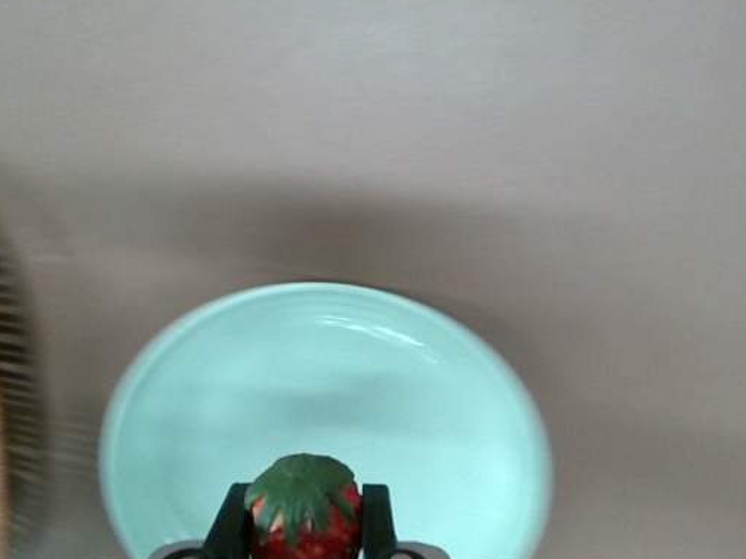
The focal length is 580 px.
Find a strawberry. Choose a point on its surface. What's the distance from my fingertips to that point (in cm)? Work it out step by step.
Where the fingertips would meet: pixel (307, 517), depth ≈ 16.4 cm
Strawberry: pixel (304, 502), depth ≈ 13.6 cm
Forward = object depth − fingertip depth = 13.6 − 16.4 = -2.8 cm
Right of the fingertips ≈ 0.1 cm
Down from the fingertips ≈ -1.5 cm
Total distance = √(forward² + right² + down²) = √((-2.8)² + 0.1² + (-1.5)²) = 3.2 cm
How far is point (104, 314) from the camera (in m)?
0.26
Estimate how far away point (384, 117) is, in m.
0.23
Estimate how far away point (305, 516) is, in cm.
13.4
